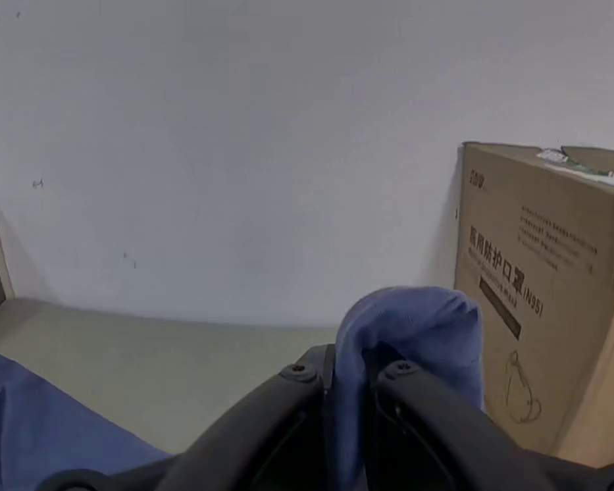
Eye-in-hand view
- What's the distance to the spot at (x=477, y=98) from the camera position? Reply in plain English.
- As far as I can tell, the spot at (x=477, y=98) is 808mm from the camera.
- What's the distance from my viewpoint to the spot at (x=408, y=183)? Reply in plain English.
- Seen from the camera, the spot at (x=408, y=183) lies at a depth of 902mm.
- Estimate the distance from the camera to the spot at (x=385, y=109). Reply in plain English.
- The spot at (x=385, y=109) lies at roughly 844mm from the camera.
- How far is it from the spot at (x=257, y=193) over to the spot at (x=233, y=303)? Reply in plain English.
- The estimated distance from the spot at (x=233, y=303) to the spot at (x=257, y=193) is 328mm.
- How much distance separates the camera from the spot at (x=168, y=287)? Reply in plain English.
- As far as I can tell, the spot at (x=168, y=287) is 1062mm from the camera.
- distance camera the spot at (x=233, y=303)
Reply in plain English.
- Looking through the camera, the spot at (x=233, y=303) is about 1058mm away.
